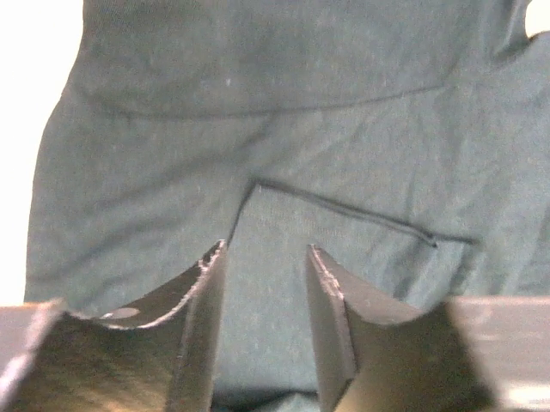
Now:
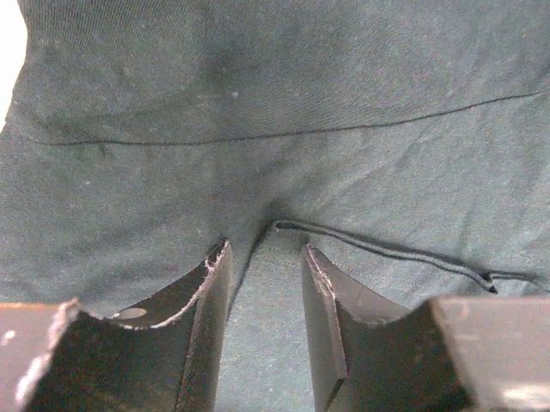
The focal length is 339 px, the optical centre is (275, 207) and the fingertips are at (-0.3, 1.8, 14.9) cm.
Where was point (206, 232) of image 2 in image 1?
[204, 190]
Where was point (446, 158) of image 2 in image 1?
[388, 136]
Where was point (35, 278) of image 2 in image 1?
[65, 229]
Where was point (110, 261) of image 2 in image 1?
[126, 215]
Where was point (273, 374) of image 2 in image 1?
[258, 330]
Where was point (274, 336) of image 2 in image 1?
[258, 291]
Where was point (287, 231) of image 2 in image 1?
[268, 192]
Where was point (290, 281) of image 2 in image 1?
[272, 238]
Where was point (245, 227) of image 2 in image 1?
[234, 188]
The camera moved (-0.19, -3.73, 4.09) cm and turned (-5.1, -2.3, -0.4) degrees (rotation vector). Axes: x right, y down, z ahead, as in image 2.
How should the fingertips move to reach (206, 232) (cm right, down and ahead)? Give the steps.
Match in image 1: (204, 190)
Lens distortion: small
With the camera's turn undone = (204, 190) rotated by (5.1, 2.3, 0.4) degrees = (218, 159)
Disparity in y = 159 - 232 = -73 px
Pixels from centre = 159 - 207 = -48 px
Depth = (focal length * move down - pixels from centre * move ahead) / disparity = (339 * (-3.73) - (-48) * 4.09) / (-73) = (-1264.47 - (-196.32)) / (-73) = -1068.15 / (-73) = 14.6 cm
Right of the camera = (x - centre x) * depth / focal length = (206 - 275) * 14.6 / 339 = -3.0 cm
Down from the camera = (y - centre y) * depth / focal length = (232 - 207) * 14.6 / 339 = 1.1 cm
Offset = (right, down, depth) - fingertips = (-3.0, 1.1, 14.6) - (-0.3, 1.8, 14.9) = (-2.7, -0.7, -0.3) cm
Between the fingers? maybe
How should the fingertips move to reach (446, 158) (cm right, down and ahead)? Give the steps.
Match in image 1: (388, 136)
Lens distortion: small
With the camera's turn undone = (388, 136) rotated by (5.1, 2.3, 0.4) degrees = (407, 103)
Disparity in y = 103 - 158 = -55 px
Pixels from centre = 103 - 207 = -104 px
Depth = (focal length * move down - pixels from centre * move ahead) / disparity = (339 * (-3.73) - (-104) * 4.09) / (-55) = (-1264.47 - (-425.36)) / (-55) = -839.11 / (-55) = 15.3 cm
Right of the camera = (x - centre x) * depth / focal length = (446 - 275) * 15.3 / 339 = 7.7 cm
Down from the camera = (y - centre y) * depth / focal length = (158 - 207) * 15.3 / 339 = -2.2 cm
Offset = (right, down, depth) - fingertips = (7.7, -2.2, 15.3) - (-0.3, 1.8, 14.9) = (8.0, -4.0, 0.4) cm
Between the fingers? no
